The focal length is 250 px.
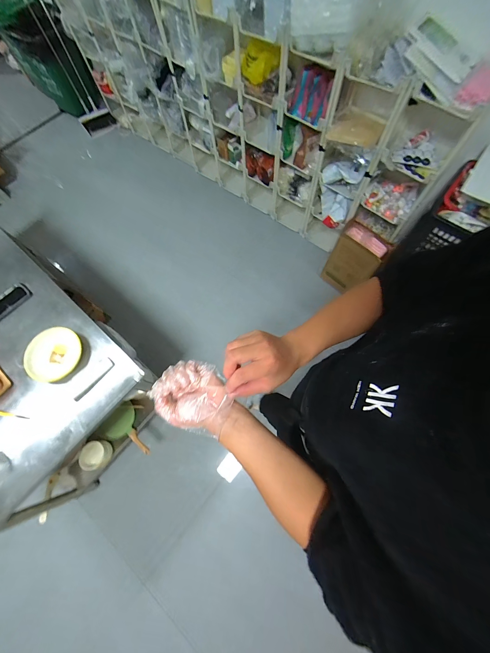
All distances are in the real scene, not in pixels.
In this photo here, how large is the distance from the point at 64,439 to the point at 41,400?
166mm

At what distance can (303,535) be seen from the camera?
35.3cm

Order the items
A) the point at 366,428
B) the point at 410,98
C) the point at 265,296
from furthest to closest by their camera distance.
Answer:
1. the point at 265,296
2. the point at 410,98
3. the point at 366,428

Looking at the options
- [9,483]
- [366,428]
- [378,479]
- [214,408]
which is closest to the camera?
[378,479]

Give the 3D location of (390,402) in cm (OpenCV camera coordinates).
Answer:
(16.0, 8.3, 27.4)

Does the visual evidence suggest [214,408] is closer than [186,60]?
Yes

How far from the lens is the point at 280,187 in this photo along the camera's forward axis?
5.722ft

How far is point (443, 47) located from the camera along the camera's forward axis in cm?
92.2

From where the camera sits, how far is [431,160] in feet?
3.797

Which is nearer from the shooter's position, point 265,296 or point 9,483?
point 9,483

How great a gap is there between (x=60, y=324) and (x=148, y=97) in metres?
1.919

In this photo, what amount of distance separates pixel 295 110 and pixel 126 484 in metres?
2.164

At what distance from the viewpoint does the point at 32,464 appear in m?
0.709

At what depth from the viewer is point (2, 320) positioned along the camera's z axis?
87.8 centimetres

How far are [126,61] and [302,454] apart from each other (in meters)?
2.568

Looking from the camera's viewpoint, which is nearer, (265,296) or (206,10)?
(206,10)

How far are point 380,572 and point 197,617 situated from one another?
164.3 cm

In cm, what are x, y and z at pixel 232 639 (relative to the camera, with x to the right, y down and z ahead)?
(-6.1, 153.2, 121.8)

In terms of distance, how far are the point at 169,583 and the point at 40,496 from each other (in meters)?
0.795

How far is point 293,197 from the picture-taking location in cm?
177.3

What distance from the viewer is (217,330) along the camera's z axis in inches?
88.24

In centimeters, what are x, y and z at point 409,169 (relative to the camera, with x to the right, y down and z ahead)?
(77.8, -74.2, 117.6)

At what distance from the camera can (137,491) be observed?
139.4 cm
